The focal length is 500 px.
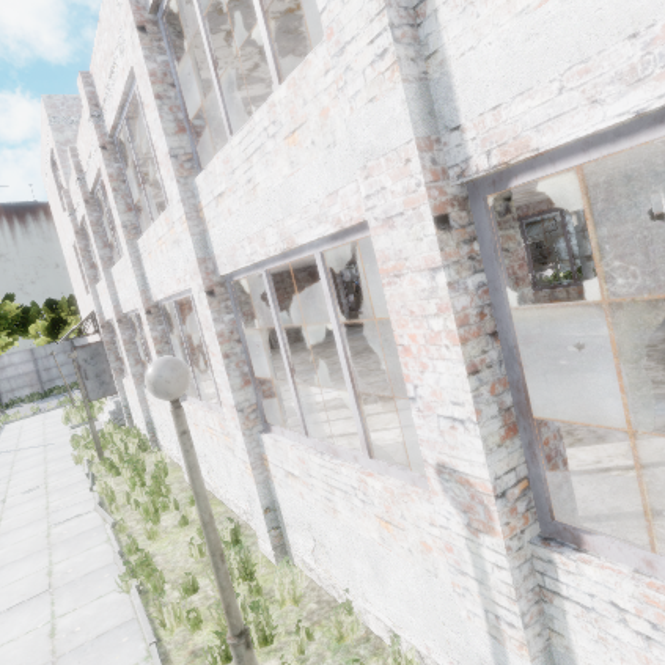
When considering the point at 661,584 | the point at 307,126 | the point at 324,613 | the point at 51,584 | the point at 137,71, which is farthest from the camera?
the point at 51,584

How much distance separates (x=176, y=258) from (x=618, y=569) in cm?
725

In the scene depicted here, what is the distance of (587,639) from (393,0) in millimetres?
3766

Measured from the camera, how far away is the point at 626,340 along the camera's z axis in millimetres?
9822

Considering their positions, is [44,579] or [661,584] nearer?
[661,584]

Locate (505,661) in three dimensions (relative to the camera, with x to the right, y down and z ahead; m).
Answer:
(1.12, 2.12, 3.33)

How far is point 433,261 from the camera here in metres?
2.90

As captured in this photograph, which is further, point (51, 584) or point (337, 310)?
point (51, 584)

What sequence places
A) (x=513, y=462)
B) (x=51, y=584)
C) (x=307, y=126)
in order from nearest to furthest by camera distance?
(x=513, y=462) < (x=307, y=126) < (x=51, y=584)

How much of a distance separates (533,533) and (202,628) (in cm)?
475

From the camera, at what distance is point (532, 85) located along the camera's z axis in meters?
2.32

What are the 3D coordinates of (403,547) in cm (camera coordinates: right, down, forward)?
(61, 187, 445)

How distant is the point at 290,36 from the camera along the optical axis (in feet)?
27.9

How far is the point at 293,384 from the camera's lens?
230 inches

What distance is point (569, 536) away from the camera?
302 centimetres

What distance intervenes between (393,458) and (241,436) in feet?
6.91

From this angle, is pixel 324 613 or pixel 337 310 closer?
pixel 337 310

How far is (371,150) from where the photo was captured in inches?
122

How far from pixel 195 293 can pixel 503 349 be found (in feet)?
16.6

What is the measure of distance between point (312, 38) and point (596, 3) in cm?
791

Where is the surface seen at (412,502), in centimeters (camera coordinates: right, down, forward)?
(65, 137, 413)

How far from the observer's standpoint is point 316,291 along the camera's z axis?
77.4 feet

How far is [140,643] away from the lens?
6176 millimetres
